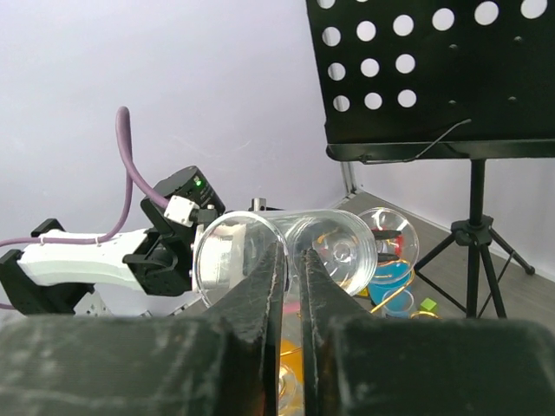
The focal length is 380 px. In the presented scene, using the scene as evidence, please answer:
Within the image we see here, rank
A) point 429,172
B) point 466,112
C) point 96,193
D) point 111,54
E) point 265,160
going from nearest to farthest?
point 466,112 → point 111,54 → point 96,193 → point 429,172 → point 265,160

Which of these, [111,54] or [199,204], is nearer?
[199,204]

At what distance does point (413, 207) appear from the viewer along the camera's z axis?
41.59 inches

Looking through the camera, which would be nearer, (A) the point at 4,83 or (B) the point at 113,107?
(A) the point at 4,83

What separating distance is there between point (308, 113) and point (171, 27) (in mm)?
426

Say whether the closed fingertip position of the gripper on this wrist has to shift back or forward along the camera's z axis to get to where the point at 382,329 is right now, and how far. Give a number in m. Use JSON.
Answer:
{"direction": "back", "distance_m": 0.112}

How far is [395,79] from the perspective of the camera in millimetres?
456

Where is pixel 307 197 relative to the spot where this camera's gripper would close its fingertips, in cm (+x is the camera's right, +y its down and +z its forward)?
(9.0, -5.2, 103.8)

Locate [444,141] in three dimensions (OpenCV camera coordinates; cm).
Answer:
(21.2, -8.4, 46.2)

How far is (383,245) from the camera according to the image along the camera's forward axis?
1.065 feet

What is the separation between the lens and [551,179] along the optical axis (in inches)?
26.68

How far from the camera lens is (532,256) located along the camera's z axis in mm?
793

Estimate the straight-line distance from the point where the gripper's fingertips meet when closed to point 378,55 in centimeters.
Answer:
38.1

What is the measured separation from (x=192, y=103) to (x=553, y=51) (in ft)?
2.339

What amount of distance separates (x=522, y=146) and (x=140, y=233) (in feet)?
1.533

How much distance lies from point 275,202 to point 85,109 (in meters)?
0.547

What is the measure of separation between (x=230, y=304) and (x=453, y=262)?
35.44 inches

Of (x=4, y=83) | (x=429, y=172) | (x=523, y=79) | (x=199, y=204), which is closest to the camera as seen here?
(x=199, y=204)

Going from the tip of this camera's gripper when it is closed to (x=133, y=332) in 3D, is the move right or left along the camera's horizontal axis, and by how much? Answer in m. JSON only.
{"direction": "left", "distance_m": 0.019}

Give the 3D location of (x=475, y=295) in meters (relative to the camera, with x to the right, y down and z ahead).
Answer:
(0.363, 0.160, 0.661)

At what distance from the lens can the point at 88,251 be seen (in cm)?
47.5

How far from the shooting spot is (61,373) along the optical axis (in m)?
0.032

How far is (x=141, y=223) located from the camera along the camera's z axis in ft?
3.054

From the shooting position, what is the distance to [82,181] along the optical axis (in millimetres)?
826

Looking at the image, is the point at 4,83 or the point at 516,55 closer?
the point at 516,55

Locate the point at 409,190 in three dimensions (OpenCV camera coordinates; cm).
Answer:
(37.2, -5.0, 103.1)

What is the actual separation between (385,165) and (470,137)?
0.621 metres
